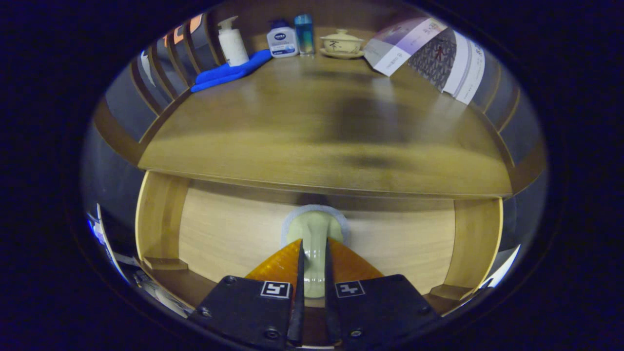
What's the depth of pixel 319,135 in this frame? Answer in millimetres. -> 111 millimetres
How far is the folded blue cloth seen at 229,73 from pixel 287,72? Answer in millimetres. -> 117 millimetres
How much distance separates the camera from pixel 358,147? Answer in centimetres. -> 10.5 centimetres
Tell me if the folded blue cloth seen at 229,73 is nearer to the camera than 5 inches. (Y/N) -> N
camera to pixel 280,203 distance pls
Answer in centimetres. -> 19.0 centimetres
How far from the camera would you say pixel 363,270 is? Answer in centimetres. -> 7.9 centimetres
